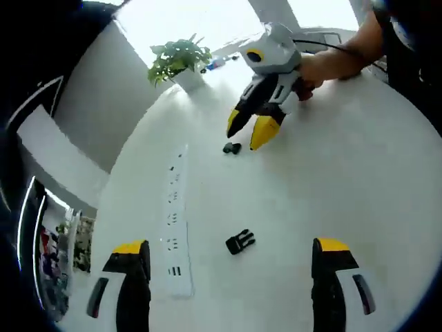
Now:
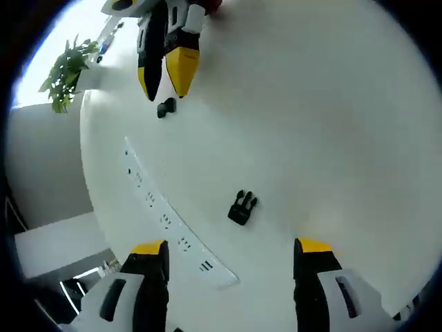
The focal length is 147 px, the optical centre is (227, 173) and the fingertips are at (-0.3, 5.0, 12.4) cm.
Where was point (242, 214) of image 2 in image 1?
[238, 246]
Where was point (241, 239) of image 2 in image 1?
[223, 265]
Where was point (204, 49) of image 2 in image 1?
[284, 125]
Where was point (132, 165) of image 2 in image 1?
[177, 166]
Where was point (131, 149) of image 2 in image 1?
[185, 156]
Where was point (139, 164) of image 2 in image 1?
[184, 169]
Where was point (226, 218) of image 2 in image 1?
[222, 243]
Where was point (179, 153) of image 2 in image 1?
[221, 182]
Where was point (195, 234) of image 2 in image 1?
[187, 241]
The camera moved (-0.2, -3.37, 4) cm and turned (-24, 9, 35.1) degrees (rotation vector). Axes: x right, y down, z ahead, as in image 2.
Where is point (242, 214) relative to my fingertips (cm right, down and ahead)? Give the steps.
Match in image 1: (238, 246)
Lens distortion: too large to triangulate
Estimated depth ≈ 12.9 cm
Right of the camera = (x − centre x) × depth / focal length = (242 − 227) × 12.9 / 147 = 1.3 cm
Down from the camera = (y − centre y) × depth / focal length = (214 − 173) × 12.9 / 147 = 3.6 cm
From the fingertips = (right, down, depth) − fingertips = (1.3, 3.6, 12.9) − (-0.3, 5.0, 12.4) = (1.6, -1.4, 0.5) cm
Would the fingertips close on that exact spot? maybe
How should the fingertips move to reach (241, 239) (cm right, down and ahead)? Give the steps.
Match in image 1: (223, 265)
Lens distortion: too large to triangulate
Estimated depth ≈ 13.8 cm
Right of the camera ≈ 1.4 cm
Down from the camera ≈ 6.7 cm
From the fingertips = (right, down, depth) − fingertips = (1.4, 6.7, 13.8) − (-0.3, 5.0, 12.4) = (1.7, 1.7, 1.4) cm
Would the fingertips close on that exact spot? maybe
